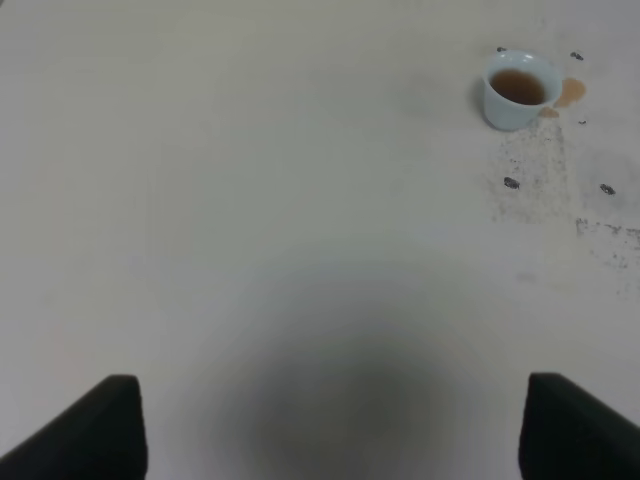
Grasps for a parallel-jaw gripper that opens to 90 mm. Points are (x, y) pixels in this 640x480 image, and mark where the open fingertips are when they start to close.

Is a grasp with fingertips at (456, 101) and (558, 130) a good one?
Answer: Yes

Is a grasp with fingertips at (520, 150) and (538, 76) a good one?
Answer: Yes

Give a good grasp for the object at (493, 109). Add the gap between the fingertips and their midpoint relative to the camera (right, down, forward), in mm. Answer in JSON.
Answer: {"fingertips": [[463, 84], [561, 123]], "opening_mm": 81, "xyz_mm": [146, -110, 478]}

